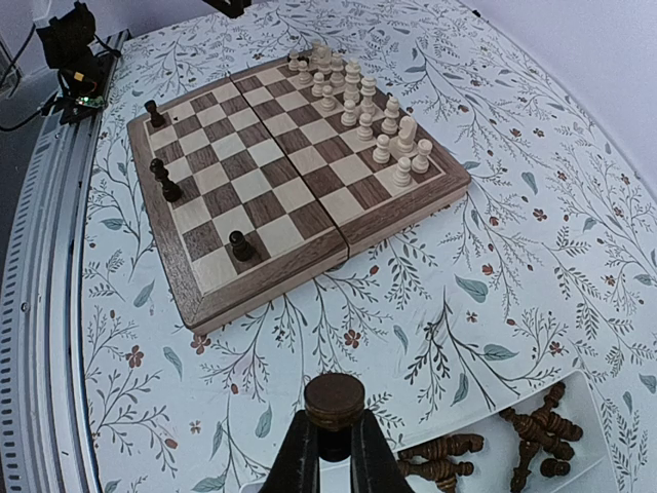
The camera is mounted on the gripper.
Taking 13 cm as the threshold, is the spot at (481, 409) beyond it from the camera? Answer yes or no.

yes

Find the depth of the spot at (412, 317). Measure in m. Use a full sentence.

The spot at (412, 317) lies at roughly 0.275 m from the camera.

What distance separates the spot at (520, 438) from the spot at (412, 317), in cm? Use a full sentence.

The spot at (520, 438) and the spot at (412, 317) sit about 13.7 cm from each other.

